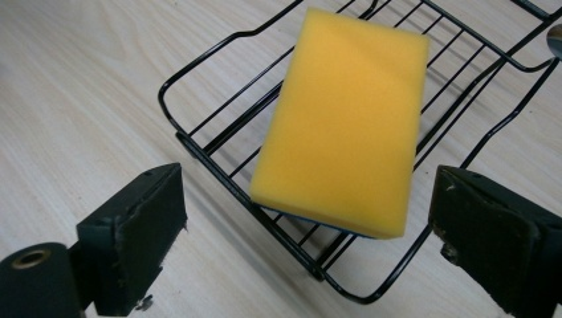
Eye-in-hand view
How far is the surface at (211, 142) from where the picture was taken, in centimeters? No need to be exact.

20 centimeters

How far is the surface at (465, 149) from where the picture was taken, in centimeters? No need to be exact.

21 centimeters

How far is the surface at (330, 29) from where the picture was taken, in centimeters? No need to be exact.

16 centimeters

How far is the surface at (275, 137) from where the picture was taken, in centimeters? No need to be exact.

13 centimeters

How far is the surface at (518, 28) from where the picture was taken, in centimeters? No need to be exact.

25 centimeters

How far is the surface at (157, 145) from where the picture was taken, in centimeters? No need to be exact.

20 centimeters

